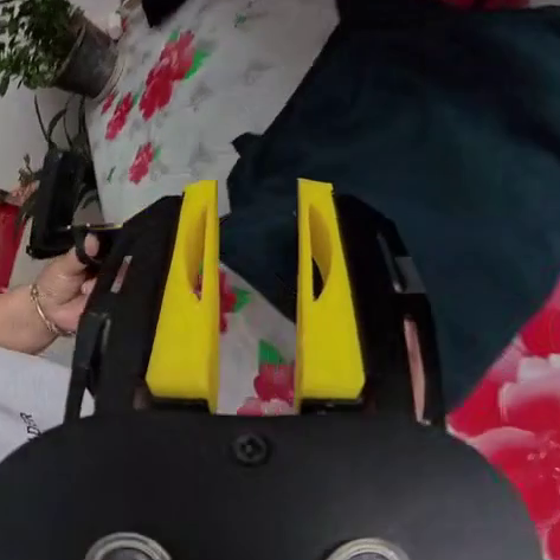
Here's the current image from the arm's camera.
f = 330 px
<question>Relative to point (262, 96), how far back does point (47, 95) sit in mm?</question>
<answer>Relative to the camera, point (47, 95) is deeper than point (262, 96) by 634mm.</answer>
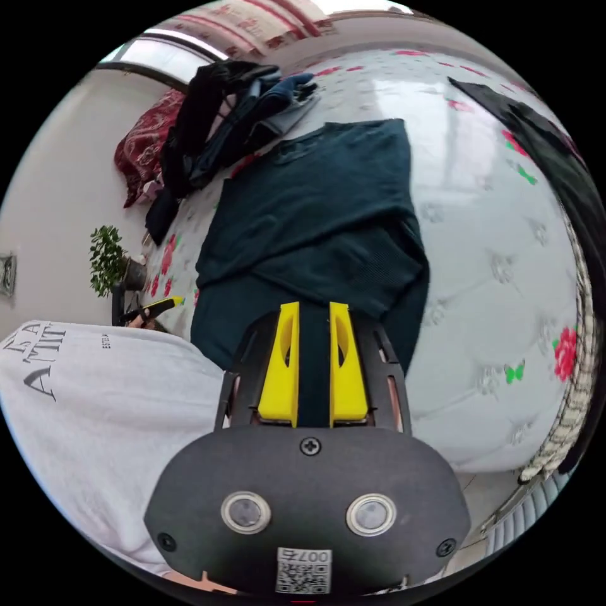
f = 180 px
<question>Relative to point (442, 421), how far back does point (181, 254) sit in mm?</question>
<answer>Relative to the camera, point (181, 254) is deeper than point (442, 421) by 433mm.</answer>
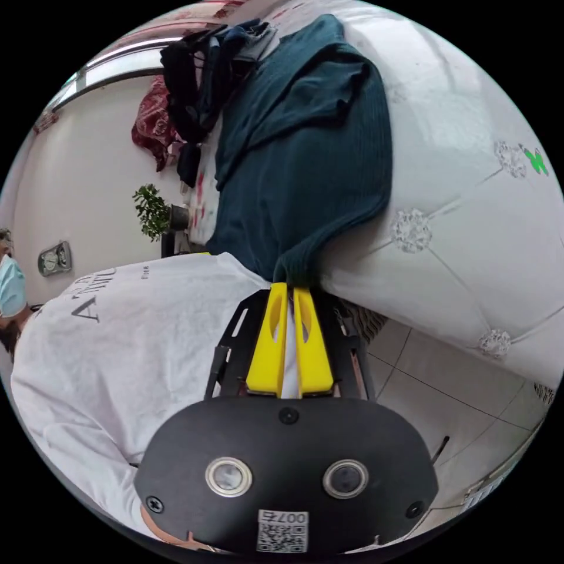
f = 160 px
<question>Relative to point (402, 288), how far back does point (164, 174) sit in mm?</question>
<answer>Relative to the camera, point (164, 174) is deeper than point (402, 288) by 1014mm.</answer>
